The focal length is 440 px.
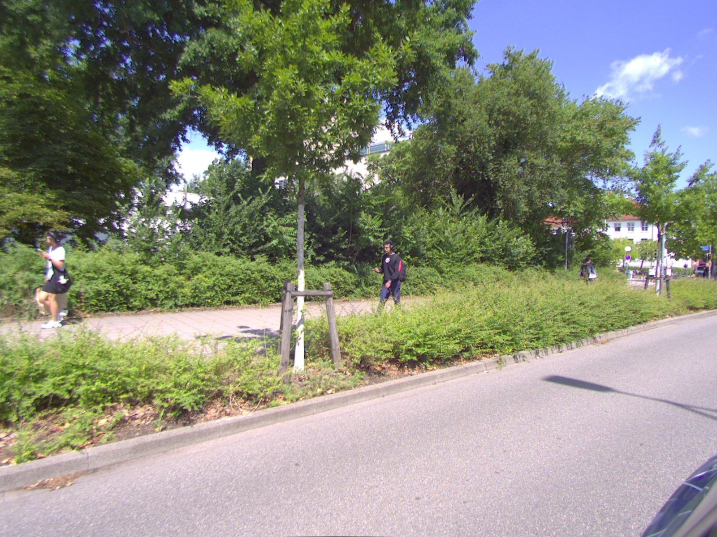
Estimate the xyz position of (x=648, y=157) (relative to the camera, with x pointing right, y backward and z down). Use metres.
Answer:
(8.82, -13.93, -3.27)

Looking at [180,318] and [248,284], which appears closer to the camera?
[180,318]

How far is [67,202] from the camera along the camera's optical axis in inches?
614

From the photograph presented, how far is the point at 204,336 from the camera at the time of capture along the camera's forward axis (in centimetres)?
729

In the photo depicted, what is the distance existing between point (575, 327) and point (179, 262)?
8820mm

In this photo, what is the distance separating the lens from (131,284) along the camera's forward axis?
9.38 meters

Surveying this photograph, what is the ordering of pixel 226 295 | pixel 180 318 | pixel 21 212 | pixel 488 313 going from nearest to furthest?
pixel 488 313 → pixel 180 318 → pixel 226 295 → pixel 21 212

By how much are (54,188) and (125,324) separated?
11.8 meters

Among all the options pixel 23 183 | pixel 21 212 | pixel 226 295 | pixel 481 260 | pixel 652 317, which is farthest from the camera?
pixel 481 260

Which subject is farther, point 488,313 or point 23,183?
point 23,183

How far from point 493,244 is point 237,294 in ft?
42.6

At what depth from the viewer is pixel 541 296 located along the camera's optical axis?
8794 millimetres

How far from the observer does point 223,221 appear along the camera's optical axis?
1210 cm

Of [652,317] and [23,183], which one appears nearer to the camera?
[652,317]

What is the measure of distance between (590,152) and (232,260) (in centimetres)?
2060

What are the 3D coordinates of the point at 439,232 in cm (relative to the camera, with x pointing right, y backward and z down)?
(314, -1756, -138)

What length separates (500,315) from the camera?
7.52 meters

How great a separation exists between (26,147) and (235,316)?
1323 centimetres

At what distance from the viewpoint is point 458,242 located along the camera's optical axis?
18.1 meters

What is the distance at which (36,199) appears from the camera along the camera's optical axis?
1534 cm

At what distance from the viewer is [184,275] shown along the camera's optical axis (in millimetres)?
10687

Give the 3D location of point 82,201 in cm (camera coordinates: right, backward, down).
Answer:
(-1035, -1623, -241)

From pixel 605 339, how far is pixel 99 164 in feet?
67.6
